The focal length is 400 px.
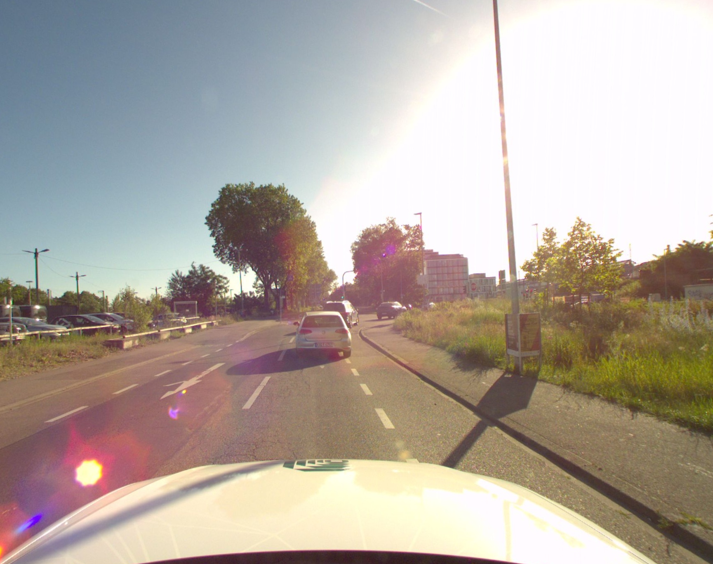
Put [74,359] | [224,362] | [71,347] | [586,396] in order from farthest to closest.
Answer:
[71,347] > [74,359] > [224,362] > [586,396]

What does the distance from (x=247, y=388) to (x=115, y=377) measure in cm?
485

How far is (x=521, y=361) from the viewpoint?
942 cm

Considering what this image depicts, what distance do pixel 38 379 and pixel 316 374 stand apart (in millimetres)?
7236

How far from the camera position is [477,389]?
284 inches

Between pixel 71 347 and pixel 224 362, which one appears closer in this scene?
pixel 224 362

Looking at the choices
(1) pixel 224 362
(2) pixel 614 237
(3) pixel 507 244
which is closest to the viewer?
(3) pixel 507 244

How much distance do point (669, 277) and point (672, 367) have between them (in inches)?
2723

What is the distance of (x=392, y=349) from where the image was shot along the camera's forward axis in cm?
1392

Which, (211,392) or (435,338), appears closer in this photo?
(211,392)

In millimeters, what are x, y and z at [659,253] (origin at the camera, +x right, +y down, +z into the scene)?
(46351, -4061, 68728)

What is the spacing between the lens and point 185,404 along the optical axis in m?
6.21

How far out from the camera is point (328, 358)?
12013 mm

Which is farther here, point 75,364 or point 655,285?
point 655,285

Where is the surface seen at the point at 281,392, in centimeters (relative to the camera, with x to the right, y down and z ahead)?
(-141, 200, 710)

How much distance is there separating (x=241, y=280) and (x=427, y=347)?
127 ft

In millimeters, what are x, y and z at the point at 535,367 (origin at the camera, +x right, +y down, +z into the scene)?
(3607, 1753, 8620)

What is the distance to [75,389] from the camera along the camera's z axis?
833 cm

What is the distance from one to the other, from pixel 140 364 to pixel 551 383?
1150 cm

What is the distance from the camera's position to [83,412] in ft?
19.6

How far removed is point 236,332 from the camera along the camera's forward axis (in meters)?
25.6

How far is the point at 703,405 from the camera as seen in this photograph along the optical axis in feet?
17.5

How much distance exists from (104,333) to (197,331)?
7227 mm
